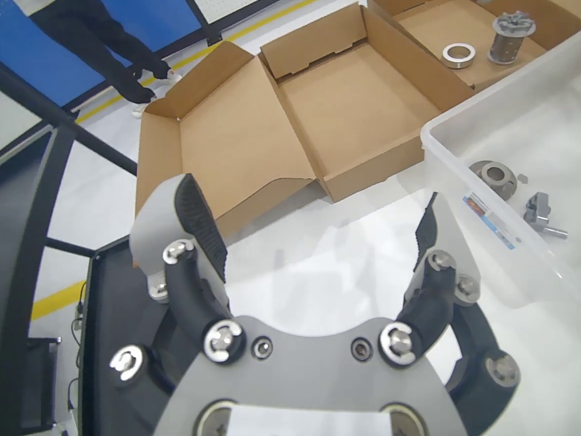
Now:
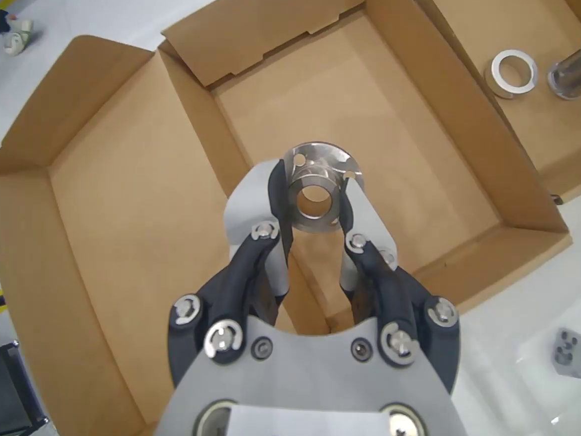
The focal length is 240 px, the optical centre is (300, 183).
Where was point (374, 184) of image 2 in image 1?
[370, 116]
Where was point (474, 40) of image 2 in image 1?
[436, 46]
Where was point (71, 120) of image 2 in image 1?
[208, 88]
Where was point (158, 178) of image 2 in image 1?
[246, 106]
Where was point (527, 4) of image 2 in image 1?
[474, 24]
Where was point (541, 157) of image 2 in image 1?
hidden
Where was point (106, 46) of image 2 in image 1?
[236, 48]
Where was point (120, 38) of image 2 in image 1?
hidden
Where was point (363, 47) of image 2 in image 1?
[366, 57]
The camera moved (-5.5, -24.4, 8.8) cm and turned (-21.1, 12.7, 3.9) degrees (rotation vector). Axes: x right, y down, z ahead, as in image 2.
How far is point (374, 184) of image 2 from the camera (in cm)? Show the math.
In image 1: (370, 116)
Lens distortion: small
Corrected for the turn = (370, 116) rotated by (21.1, -12.7, -3.9) degrees = (314, 6)
Parallax in y = 6 − 184 = -178 px
Pixels from centre = 6 − 183 = -177 px
Depth = (focal length × move down − pixels from centre × move ahead) / parallax = (240 × (-24.4) − (-177) × 8.8) / (-178) = (-5856 − (-1557.6)) / (-178) = -4298.4 / (-178) = 24.1 cm
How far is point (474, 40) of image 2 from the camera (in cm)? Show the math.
In image 1: (436, 46)
Lens distortion: too large to triangulate
Depth by eye ≈ 25.1 cm
